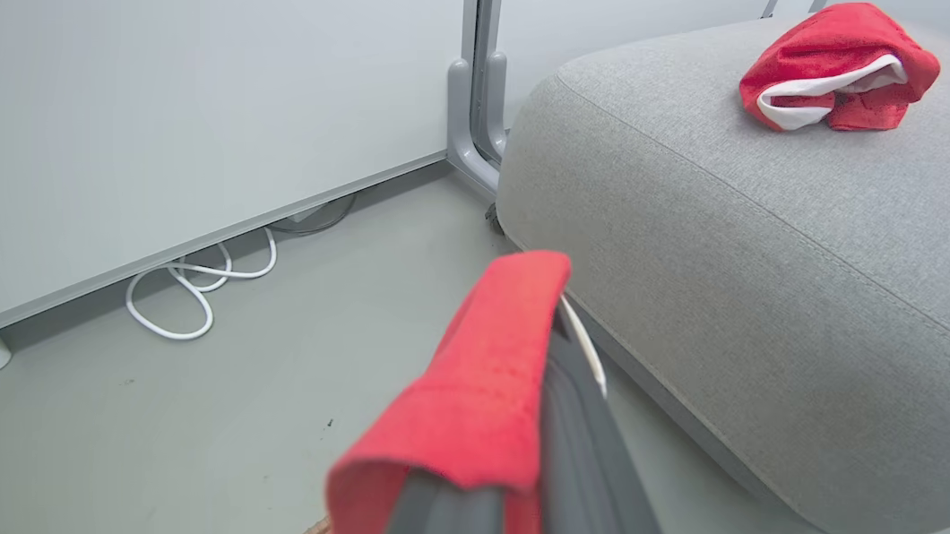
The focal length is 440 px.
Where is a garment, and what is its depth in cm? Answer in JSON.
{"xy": [843, 70], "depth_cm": 35.3}
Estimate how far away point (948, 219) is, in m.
0.33
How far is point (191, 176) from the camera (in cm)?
52.1
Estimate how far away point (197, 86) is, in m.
0.47
